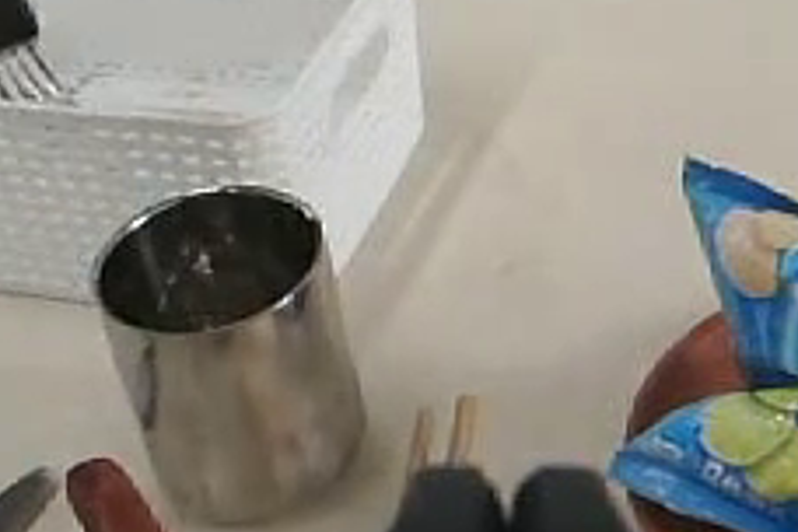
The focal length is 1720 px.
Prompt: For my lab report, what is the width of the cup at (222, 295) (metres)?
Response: 0.060

